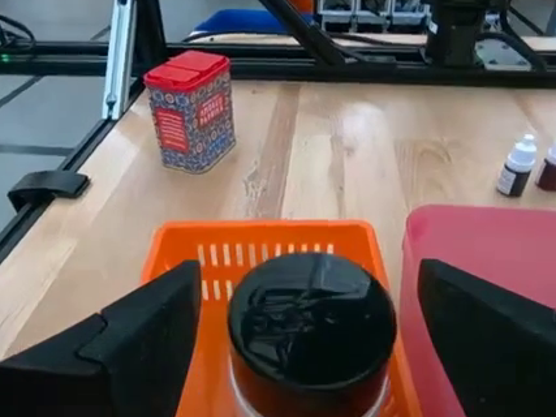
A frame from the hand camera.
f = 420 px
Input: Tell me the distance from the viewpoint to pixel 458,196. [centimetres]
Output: From the lens, pixel 458,196 is about 33.2cm away.
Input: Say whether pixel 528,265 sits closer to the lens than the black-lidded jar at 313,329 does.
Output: No
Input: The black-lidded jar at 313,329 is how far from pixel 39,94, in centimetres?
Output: A straight line from pixel 39,94 to the black-lidded jar at 313,329 would be 293.0cm long.
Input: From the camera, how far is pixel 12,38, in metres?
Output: Relative to the camera, pixel 12,38 sits at a depth of 0.550m.
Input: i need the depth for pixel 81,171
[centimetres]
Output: Pixel 81,171 is at a depth of 36.2cm.
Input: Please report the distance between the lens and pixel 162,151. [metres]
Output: The depth of pixel 162,151 is 0.356m.
